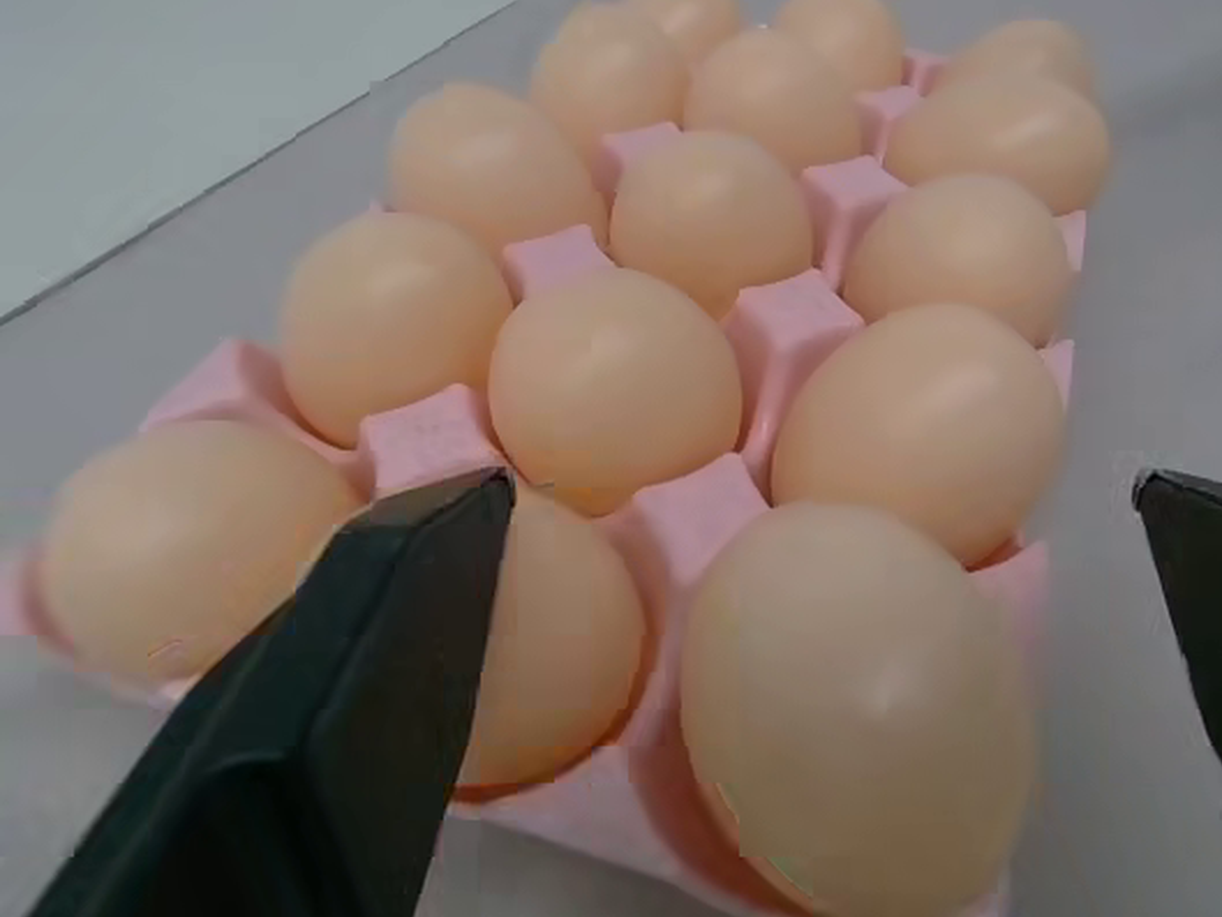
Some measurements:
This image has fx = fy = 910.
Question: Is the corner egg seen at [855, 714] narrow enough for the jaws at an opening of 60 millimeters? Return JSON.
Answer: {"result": true}

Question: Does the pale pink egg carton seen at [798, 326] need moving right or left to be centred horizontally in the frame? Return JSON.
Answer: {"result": "left"}

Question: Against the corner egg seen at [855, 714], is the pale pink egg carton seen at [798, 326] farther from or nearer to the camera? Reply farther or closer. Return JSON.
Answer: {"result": "farther"}

